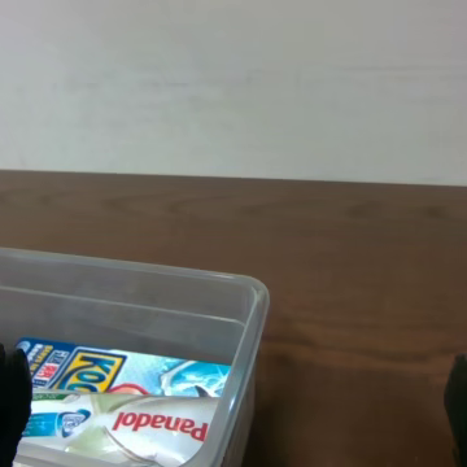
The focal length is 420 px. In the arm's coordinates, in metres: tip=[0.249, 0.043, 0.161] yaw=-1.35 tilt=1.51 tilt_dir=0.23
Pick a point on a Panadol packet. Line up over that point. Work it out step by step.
Panadol packet: at (156, 424)
Going straight down, the gripper lands: below the picture
Offset right in the picture ≈ -0.053 m
Offset up in the picture ≈ 0.071 m
Picture right, in the arm's axes = (cos(yaw), sin(yaw)) = (cos(-1.35), sin(-1.35)) = (0.219, -0.976)
Picture up, in the arm's axes = (-sin(yaw), cos(yaw)) = (0.976, 0.219)
Move = offset right × picture right + offset up × picture up = -0.053 × (0.219, -0.976) + 0.071 × (0.976, 0.219) = (0.058, 0.067) m
Goal = tip + move = (0.249, 0.043) + (0.058, 0.067) = (0.307, 0.110) m
Distance to move = √(0.058² + 0.067²) = 0.089 m
Already lined up (within 0.02 m)? 0.089 ≥ 0.02, so no
